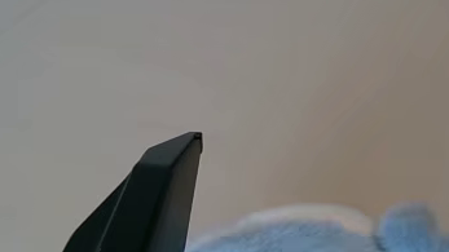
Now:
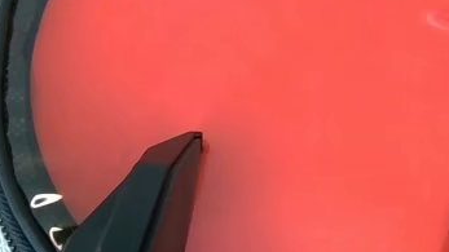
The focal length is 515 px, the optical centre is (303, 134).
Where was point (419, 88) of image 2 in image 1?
out of view
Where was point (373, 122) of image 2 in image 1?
out of view
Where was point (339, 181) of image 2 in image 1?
out of view
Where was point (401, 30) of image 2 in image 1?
out of view
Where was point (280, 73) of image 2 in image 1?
out of view
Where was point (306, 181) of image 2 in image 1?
out of view
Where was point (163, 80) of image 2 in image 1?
out of view
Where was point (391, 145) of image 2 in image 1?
out of view
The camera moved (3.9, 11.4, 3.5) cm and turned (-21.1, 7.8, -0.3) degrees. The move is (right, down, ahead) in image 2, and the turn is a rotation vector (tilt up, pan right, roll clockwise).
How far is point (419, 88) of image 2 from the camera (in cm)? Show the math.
Same point in image 1: out of view, so can't triangulate
Estimated depth: about 14.8 cm
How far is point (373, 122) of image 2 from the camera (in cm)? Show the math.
Same point in image 1: out of view, so can't triangulate
Estimated depth: about 14.2 cm
